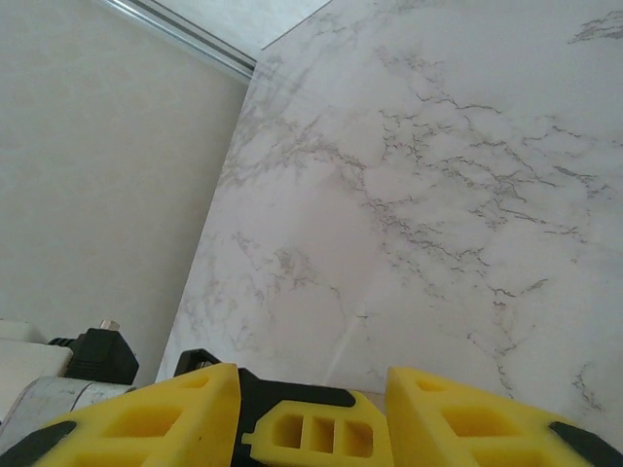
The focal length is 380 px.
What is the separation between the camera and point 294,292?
0.37 metres

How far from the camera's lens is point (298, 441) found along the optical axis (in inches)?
5.49

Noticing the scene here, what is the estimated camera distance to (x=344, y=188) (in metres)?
0.35

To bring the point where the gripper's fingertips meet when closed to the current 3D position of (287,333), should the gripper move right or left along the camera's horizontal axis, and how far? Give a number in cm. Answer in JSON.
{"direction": "left", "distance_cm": 2.3}

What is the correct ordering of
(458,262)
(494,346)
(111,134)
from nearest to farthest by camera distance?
(494,346) < (458,262) < (111,134)

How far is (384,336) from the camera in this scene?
0.863 ft

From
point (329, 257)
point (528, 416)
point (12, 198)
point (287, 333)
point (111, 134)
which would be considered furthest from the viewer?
point (111, 134)

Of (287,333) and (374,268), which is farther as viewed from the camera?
(287,333)

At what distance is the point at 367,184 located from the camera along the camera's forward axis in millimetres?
326

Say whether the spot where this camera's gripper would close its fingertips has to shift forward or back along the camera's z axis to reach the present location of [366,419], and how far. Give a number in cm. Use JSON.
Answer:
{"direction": "forward", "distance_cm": 3.6}

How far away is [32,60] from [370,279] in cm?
61.9

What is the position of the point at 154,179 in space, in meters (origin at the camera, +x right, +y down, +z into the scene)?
(-0.280, -0.102, 0.682)

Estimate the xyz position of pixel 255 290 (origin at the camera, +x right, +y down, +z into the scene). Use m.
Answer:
(-0.064, 0.061, 0.439)

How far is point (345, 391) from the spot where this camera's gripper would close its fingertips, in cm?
5.2

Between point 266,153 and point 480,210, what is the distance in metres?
0.35

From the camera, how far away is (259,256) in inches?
17.95

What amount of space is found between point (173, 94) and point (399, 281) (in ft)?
1.95

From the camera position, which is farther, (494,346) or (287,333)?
(287,333)

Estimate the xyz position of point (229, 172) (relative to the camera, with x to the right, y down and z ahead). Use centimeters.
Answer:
(-13.6, -10.6, 63.5)

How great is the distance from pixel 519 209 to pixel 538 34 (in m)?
0.11

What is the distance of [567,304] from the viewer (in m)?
0.18

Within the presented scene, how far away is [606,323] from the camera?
6.43 inches

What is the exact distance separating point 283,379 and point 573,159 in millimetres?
278

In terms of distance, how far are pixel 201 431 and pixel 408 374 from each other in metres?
0.04

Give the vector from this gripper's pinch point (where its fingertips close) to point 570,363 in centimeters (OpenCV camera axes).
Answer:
(11.6, 2.1, 7.7)

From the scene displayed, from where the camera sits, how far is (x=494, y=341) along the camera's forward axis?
0.658ft
